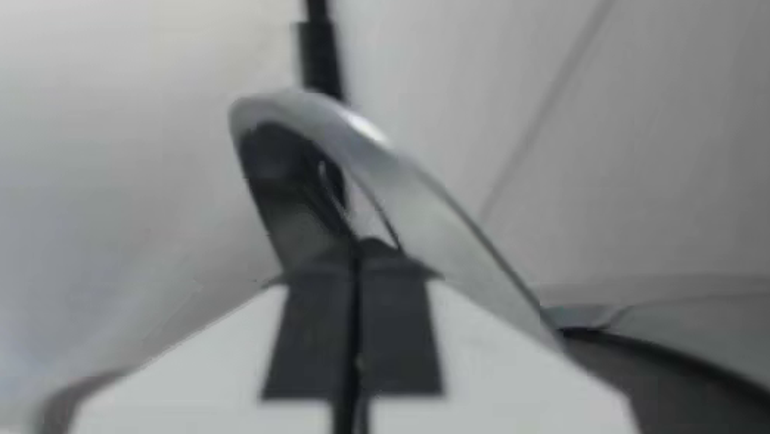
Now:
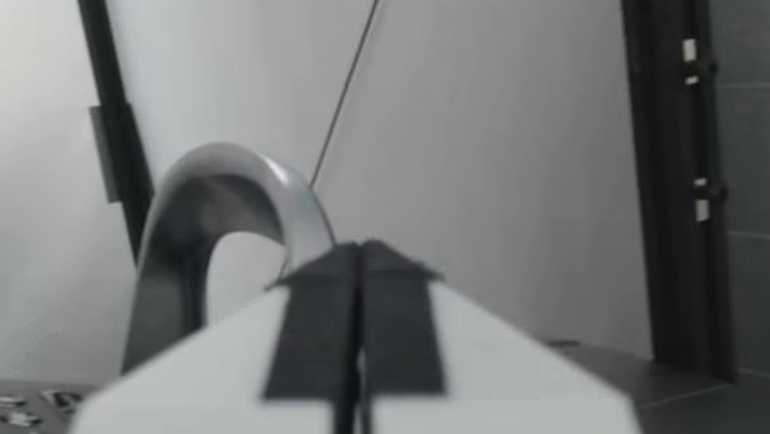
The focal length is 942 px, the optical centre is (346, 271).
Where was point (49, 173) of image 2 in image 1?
[240, 89]
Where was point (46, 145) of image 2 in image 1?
[239, 60]
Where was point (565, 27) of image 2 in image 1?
out of view
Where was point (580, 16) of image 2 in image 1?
out of view
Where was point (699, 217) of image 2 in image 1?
out of view
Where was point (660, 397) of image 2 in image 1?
out of view
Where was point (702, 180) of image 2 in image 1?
out of view
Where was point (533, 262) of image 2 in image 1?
out of view
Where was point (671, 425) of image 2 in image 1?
out of view
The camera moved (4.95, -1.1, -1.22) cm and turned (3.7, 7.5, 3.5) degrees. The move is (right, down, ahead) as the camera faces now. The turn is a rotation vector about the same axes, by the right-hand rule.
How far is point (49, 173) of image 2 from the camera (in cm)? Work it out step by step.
Match in image 1: (240, 89)
Lens distortion: small
With the camera's turn undone = (240, 89) rotated by (-3.7, -7.5, -3.5) degrees = (105, 158)
Parallax in x = 105 − 49 = 56 px
Pixels from centre = 105 − 346 = -241 px
Depth = (focal length × move right − pixels from centre × move ahead) / parallax = (942 × 4.95 − (-241) × (-1.22)) / 56 = (4662.9 − 294.02) / 56 = 4368.88 / 56 = 78.0 cm
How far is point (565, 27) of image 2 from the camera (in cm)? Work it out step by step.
Match in image 1: out of view, so can't triangulate
Depth ≈ 36.0 cm
